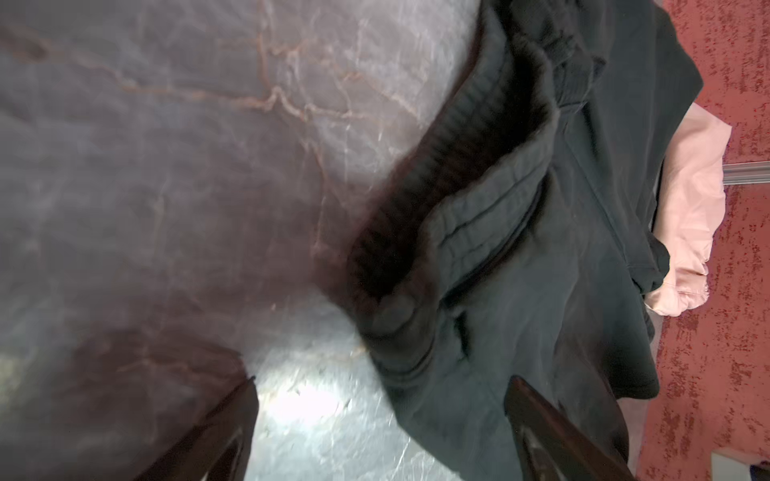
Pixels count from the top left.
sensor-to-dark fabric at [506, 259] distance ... 13.8 centimetres
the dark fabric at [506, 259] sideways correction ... right: 6.5 centimetres
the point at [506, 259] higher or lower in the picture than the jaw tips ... higher
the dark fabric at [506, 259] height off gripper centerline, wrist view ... up: 1.7 centimetres
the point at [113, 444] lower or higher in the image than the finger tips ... lower
